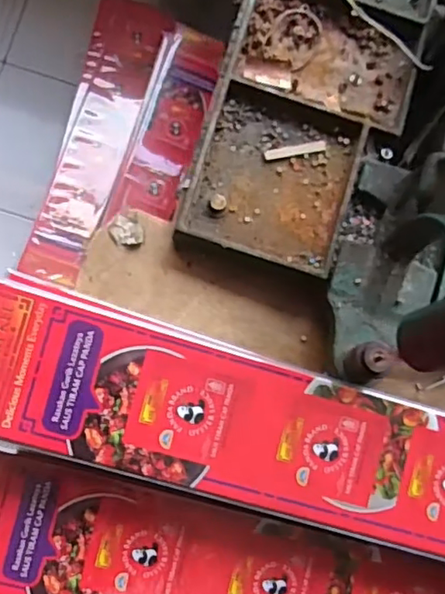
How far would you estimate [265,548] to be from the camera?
0.458 metres

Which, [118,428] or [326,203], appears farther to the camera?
[326,203]

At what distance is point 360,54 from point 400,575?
0.460m

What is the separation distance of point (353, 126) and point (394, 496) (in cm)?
31.4

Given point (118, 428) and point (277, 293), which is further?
point (277, 293)

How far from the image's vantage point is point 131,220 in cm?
49.6

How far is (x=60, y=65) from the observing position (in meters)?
1.356

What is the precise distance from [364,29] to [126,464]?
443 mm

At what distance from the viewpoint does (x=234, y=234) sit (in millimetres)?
502

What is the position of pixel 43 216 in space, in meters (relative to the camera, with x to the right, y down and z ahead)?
(-0.343, -0.144, 1.089)

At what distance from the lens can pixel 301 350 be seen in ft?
1.661

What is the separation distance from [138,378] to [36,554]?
6.38 inches

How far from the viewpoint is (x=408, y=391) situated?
519 millimetres

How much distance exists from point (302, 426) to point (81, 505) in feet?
0.609

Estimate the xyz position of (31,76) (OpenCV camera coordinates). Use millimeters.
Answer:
(-438, -484, 1337)

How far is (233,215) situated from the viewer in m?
0.506

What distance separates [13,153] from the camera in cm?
127.8

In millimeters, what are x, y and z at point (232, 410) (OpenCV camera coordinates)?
(6, 90, 438)

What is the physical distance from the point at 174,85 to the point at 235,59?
57.1 cm

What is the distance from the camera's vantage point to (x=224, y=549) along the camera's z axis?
45.0cm
